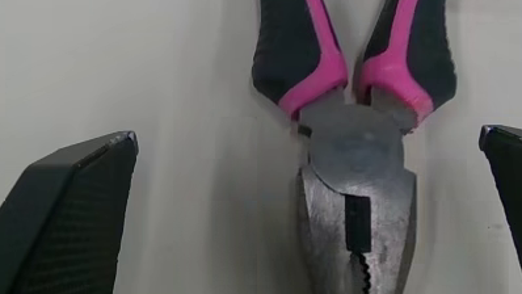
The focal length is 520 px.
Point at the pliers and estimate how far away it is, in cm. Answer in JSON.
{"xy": [357, 194], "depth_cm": 11.2}
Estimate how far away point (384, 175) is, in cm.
11.4
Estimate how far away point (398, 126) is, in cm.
12.0
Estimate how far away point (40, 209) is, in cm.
6.5
